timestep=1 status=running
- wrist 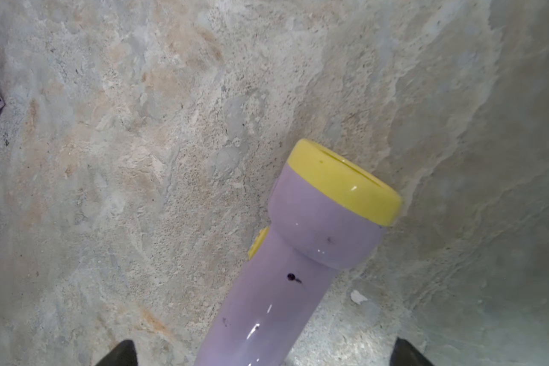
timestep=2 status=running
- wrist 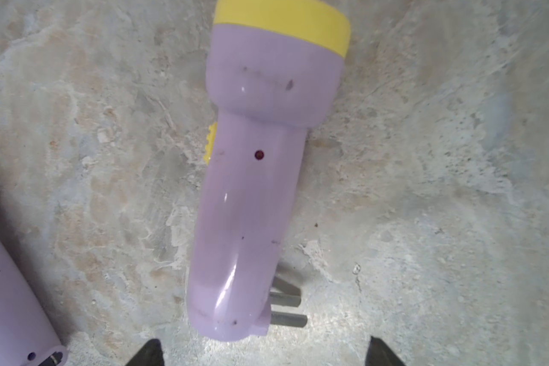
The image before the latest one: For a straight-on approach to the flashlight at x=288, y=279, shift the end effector 0.01 m right and 0.01 m up.
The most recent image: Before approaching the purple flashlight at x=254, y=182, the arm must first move 0.00 m left and 0.04 m up.
